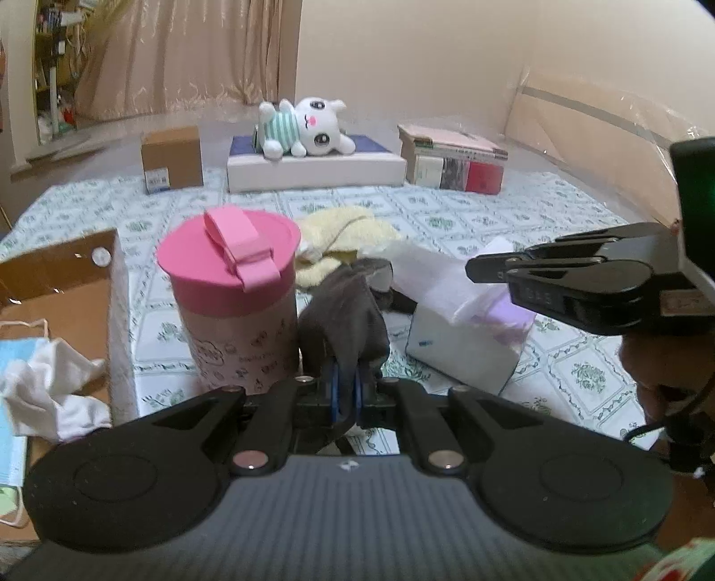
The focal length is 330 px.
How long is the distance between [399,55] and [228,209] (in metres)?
1.533

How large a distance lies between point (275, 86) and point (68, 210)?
5.504 feet

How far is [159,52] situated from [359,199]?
1.942 meters

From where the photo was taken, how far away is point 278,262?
179 millimetres

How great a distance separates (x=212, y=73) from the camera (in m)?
1.674

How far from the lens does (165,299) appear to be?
33.1 centimetres

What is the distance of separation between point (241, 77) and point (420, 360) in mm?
2109

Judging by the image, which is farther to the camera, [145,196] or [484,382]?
[145,196]

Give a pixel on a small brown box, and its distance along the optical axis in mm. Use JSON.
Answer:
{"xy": [172, 158], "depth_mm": 552}

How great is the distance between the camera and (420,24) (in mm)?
1214

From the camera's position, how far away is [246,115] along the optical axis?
1.504 metres

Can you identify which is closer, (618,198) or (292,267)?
(292,267)

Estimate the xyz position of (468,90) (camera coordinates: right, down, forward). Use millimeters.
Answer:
(643, -1025, 1487)

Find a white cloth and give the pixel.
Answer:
[49, 389]

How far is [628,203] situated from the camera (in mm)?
986

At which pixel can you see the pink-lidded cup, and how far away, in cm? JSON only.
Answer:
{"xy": [232, 290], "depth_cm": 16.8}

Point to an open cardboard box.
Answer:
(58, 286)

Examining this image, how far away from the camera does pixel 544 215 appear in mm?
649

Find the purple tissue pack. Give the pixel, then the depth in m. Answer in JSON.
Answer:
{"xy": [469, 348], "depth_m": 0.256}

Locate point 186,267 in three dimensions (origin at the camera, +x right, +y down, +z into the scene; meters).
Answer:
(-0.089, -0.008, 0.169)

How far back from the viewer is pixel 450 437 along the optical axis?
0.224 feet

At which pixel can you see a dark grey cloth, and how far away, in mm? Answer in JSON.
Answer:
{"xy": [346, 315], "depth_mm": 156}

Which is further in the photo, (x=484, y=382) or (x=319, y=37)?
(x=319, y=37)
